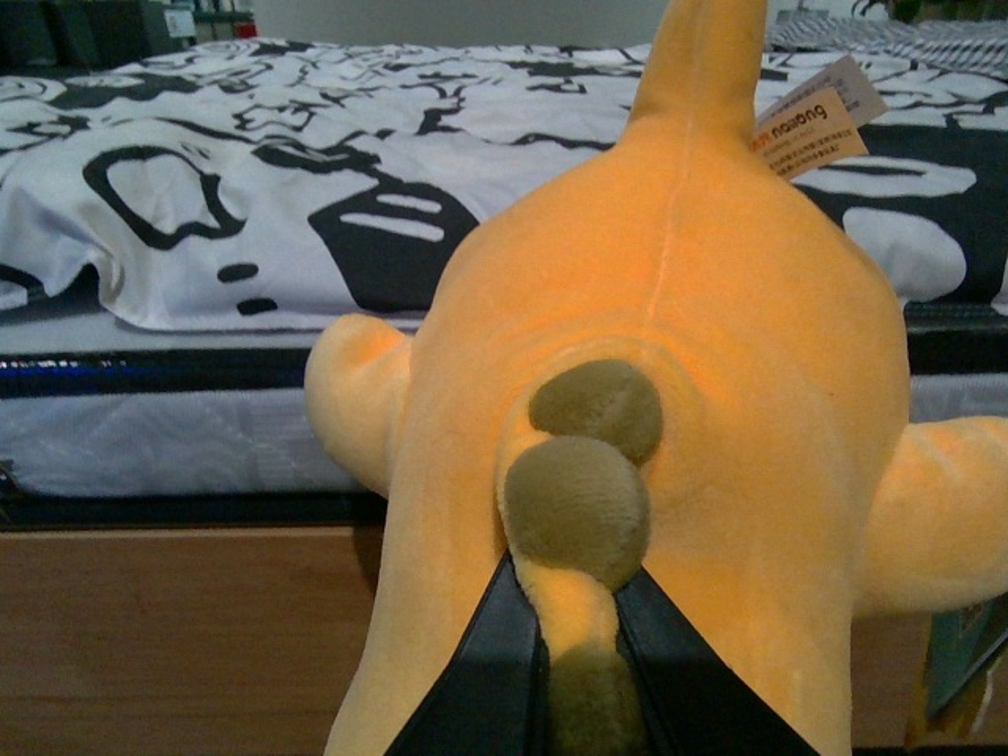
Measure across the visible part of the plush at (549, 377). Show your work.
Real size ≈ 17.8 cm
Opposite edges: (307, 377), (909, 377)
Apparent size = 909 − 307 = 602 px
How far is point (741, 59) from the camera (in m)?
0.175
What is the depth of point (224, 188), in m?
0.296
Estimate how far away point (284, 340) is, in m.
0.250
